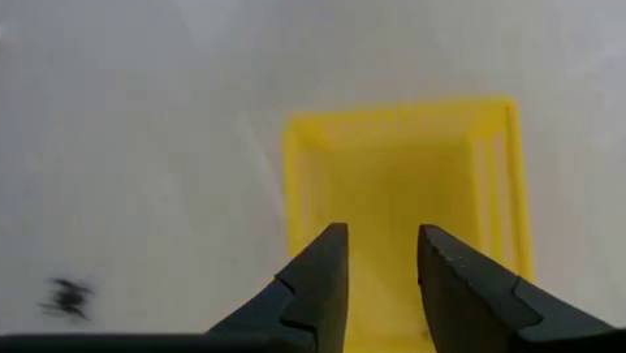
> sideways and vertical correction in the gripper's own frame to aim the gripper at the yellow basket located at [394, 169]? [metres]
right 0.014 metres / down 0.031 metres
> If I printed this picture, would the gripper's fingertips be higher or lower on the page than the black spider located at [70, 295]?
higher
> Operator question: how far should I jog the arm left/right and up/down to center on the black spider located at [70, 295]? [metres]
left 0.192 metres / down 0.110 metres
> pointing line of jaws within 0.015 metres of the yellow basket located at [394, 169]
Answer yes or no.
no
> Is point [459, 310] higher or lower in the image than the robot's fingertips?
lower
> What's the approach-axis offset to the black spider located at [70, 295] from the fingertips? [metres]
around 0.128 metres
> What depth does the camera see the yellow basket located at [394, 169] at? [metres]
around 0.255 metres
